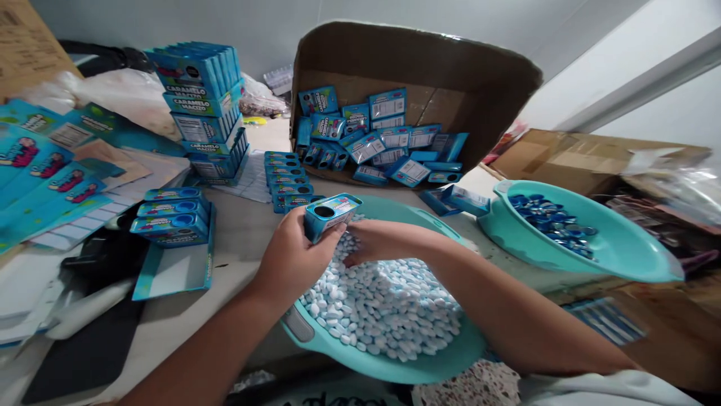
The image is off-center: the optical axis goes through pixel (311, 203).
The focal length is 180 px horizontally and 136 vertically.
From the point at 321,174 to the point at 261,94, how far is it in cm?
52.9

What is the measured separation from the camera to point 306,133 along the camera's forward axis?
1.435 ft

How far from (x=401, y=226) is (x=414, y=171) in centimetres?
33.8

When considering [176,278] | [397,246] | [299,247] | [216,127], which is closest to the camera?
[299,247]

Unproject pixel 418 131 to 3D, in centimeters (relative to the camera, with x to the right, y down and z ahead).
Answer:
(31.7, -28.3, 53.3)

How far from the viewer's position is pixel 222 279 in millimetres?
303

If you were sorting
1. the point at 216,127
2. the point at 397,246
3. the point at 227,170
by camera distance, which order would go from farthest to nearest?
1. the point at 227,170
2. the point at 216,127
3. the point at 397,246

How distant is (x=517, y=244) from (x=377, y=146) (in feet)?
1.449

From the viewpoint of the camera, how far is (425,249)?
20.2 cm

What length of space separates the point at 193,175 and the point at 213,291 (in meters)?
0.326

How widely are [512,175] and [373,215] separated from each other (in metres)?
1.430

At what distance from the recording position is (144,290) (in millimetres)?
274

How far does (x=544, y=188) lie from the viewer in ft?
1.587

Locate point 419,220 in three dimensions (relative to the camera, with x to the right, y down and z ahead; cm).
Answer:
(20.8, 4.2, 34.7)

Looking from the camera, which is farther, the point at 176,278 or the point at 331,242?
the point at 176,278

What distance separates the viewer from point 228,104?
0.343m

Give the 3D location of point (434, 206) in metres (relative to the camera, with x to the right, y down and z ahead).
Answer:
(0.336, 0.011, 0.488)

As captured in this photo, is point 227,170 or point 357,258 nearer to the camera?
point 357,258

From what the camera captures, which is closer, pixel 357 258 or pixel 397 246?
pixel 397 246

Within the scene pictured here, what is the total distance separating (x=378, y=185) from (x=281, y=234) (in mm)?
392

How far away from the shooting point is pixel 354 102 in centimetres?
51.3

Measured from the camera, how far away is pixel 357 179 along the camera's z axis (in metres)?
0.504

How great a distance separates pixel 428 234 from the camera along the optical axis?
0.685 feet
